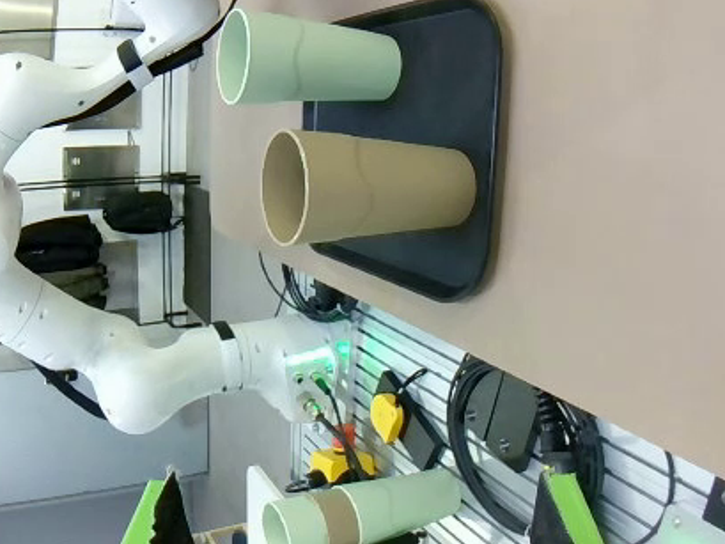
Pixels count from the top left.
What's the z-distance of the surface at column 679, row 403 from the camera?
Answer: I'd say 36.1cm.
The surface at column 573, row 374: more than 80cm from the lens or not?
Answer: no
Please report the distance between the lens and the surface at column 215, row 119.
Answer: It's about 108.6cm away.
Determine the distance from the surface at column 527, row 256 to the surface at column 679, row 403.
Answer: About 16.4cm, straight-line.
how far is it the surface at column 57, row 282 to the surface at column 573, row 374
Answer: About 385.8cm, straight-line.
Does the gap between the lens and the surface at column 57, row 282 exceed 200cm?
Answer: yes
What's the camera's distance to the surface at column 362, row 325?
Answer: It's roughly 97.7cm from the lens.
